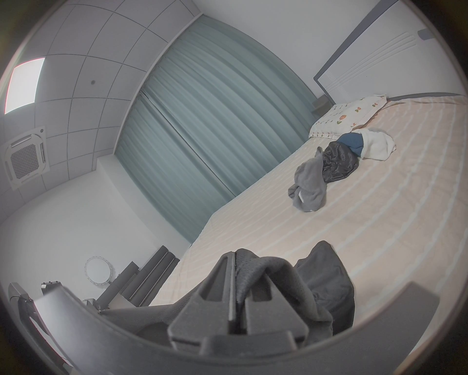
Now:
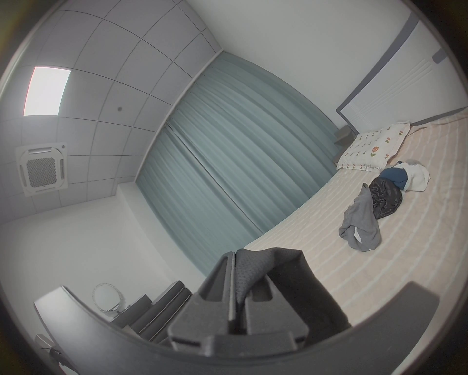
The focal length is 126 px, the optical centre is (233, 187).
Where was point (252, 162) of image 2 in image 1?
[226, 127]
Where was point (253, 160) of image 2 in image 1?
[227, 125]
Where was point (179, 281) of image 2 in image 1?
[163, 246]
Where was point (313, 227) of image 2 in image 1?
[272, 189]
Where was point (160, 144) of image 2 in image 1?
[136, 113]
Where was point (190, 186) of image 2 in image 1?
[166, 153]
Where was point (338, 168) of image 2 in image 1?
[310, 136]
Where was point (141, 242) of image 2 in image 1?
[124, 213]
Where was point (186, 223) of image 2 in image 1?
[165, 190]
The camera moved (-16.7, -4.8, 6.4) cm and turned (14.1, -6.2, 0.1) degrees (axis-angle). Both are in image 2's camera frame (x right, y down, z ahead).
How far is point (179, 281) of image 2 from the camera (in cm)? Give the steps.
In image 1: (163, 246)
Lens distortion: too large to triangulate
Estimated depth ~ 186.7 cm
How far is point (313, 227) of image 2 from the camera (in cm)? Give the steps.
In image 1: (272, 189)
Lens distortion: too large to triangulate
Estimated depth ~ 72.8 cm
